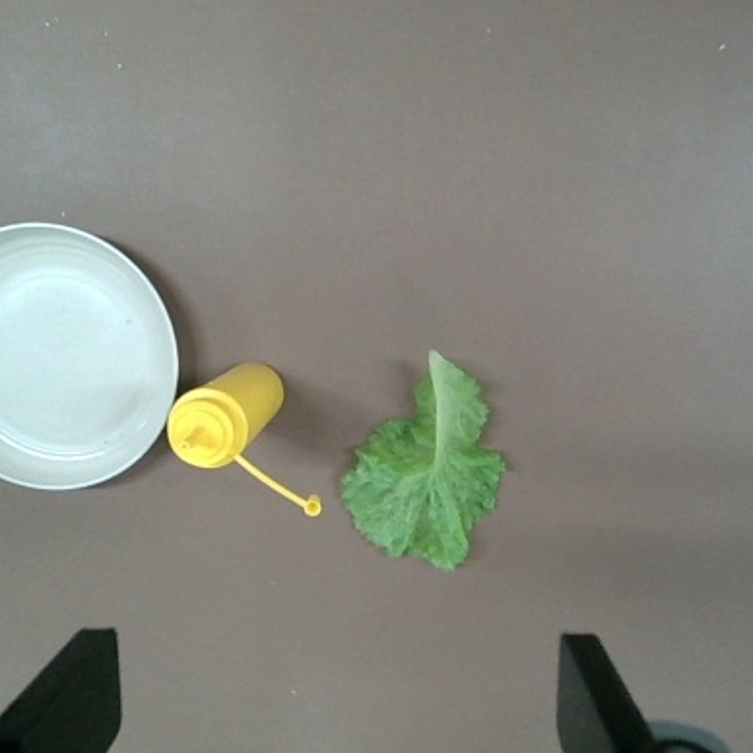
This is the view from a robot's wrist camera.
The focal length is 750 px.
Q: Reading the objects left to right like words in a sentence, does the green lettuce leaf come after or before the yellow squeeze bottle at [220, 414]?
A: after
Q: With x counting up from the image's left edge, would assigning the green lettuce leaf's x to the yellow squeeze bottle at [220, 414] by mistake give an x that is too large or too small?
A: too large
